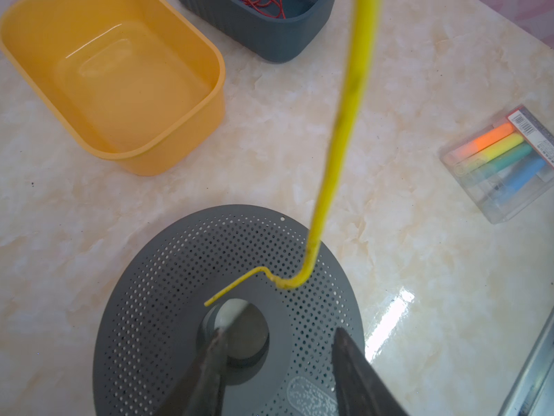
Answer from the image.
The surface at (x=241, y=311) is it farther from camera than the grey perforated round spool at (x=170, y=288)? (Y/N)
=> Y.
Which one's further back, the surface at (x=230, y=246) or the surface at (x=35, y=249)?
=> My answer is the surface at (x=35, y=249).
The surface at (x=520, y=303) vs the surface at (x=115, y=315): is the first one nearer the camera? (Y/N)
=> N.
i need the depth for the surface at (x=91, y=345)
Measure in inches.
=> Roughly 9 inches from the viewpoint.
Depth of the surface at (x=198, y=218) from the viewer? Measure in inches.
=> About 8 inches.
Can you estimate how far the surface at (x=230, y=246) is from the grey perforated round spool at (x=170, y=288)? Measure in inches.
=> approx 2 inches
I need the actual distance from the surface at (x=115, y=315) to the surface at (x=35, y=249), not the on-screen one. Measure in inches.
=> My estimate is 6 inches.
